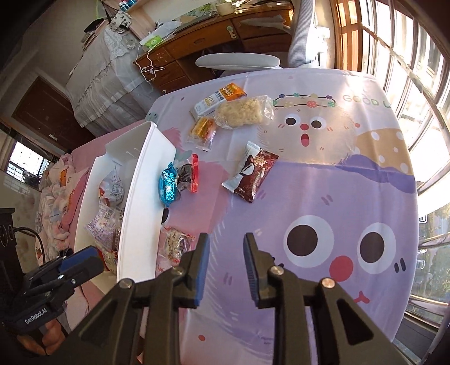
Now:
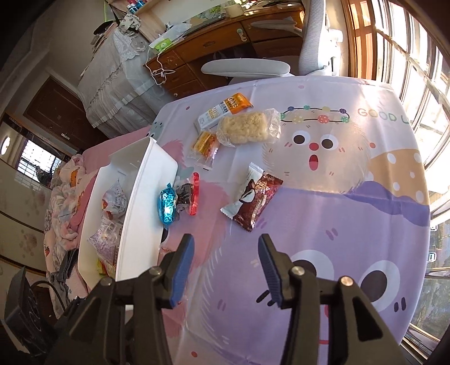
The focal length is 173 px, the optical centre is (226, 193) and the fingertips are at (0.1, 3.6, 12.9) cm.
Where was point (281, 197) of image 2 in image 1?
[278, 169]
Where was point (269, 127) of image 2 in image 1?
[263, 110]
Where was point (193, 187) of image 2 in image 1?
[193, 167]
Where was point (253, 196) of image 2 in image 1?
[253, 169]
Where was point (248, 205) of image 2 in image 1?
[248, 177]
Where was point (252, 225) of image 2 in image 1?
[253, 196]
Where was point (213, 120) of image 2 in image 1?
[209, 107]
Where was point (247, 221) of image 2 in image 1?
[248, 193]
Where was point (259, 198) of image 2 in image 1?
[258, 171]
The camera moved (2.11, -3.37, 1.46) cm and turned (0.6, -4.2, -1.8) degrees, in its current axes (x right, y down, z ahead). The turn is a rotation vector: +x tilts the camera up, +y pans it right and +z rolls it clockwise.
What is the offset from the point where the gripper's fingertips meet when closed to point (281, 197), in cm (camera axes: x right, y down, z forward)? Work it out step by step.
In image 1: (278, 169)
Lens distortion: small
With the camera's turn undone = (278, 169) rotated by (-0.6, 4.2, 1.8) degrees = (293, 172)
Parallax in y = 172 - 197 = -25 px
Pixels from centre = 172 - 193 = -21 px
Depth = (focal length * move down - pixels from centre * move ahead) / parallax = (173 * (-3.37) - (-21) * 1.46) / (-25) = (-583.01 - (-30.66)) / (-25) = -552.35 / (-25) = 22.1 cm
Right of the camera: about 7.4 cm
Down from the camera: about 0.5 cm
Offset = (right, down, depth) - fingertips = (7.4, 0.5, 22.1) - (0.1, 3.6, 12.9) = (7.3, -3.1, 9.2) cm
Is that point where the fingertips would close? no
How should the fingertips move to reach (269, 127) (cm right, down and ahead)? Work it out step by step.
In image 1: (263, 110)
Lens distortion: too large to triangulate
Depth: about 23.6 cm
Right of the camera: about 6.4 cm
Down from the camera: about -9.8 cm
Offset = (right, down, depth) - fingertips = (6.4, -9.8, 23.6) - (0.1, 3.6, 12.9) = (6.3, -13.4, 10.7) cm
Is that point where the fingertips would close? no
